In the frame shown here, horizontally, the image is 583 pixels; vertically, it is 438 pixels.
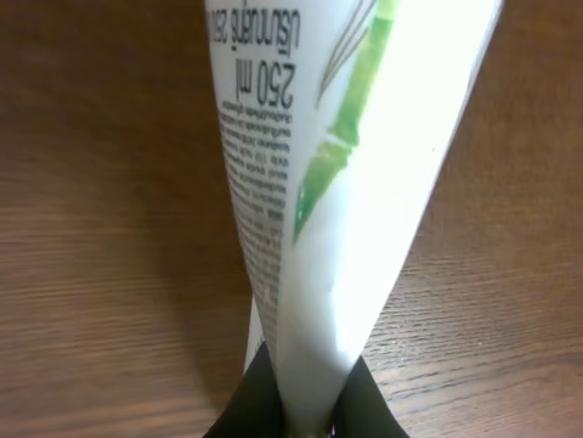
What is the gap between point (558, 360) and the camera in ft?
0.72

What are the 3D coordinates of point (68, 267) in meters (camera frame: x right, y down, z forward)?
(-0.072, 0.016, 0.129)

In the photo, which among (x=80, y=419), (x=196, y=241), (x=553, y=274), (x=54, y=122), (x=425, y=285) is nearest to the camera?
(x=80, y=419)

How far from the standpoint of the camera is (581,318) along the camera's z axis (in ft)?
0.70

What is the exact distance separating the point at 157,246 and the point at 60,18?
7.2 cm

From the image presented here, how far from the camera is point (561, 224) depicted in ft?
0.63

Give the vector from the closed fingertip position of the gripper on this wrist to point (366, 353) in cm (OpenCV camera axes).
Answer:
(3.1, 2.5, 8.0)

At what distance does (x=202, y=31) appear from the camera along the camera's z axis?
0.404 ft

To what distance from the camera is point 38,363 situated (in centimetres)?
13.4

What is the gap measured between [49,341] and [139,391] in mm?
36

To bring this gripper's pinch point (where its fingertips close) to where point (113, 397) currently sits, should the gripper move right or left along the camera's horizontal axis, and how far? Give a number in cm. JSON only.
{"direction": "left", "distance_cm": 4.0}

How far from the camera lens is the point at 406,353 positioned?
0.18 meters

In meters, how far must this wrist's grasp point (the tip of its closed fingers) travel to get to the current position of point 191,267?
0.06

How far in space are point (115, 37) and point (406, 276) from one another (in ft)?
0.46

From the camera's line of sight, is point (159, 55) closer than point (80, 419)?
No

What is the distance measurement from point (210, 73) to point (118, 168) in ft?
0.14

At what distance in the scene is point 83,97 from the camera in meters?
0.12

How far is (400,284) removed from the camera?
0.17m

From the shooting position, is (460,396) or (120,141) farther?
(460,396)

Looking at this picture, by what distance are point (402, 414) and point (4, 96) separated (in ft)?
0.67

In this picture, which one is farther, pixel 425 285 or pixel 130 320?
pixel 425 285

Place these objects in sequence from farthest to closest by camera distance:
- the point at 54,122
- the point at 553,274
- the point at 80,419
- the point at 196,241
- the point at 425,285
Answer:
the point at 553,274, the point at 425,285, the point at 196,241, the point at 54,122, the point at 80,419

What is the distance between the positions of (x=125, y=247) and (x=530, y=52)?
177 mm

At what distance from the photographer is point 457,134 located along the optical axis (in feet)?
0.53

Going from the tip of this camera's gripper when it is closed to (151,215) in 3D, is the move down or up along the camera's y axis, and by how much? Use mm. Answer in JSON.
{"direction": "up", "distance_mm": 36}

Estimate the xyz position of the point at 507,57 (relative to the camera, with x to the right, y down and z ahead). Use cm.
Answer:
(8.9, -6.6, 15.8)

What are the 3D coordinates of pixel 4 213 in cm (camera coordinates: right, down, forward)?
(-8.6, -0.2, 12.0)
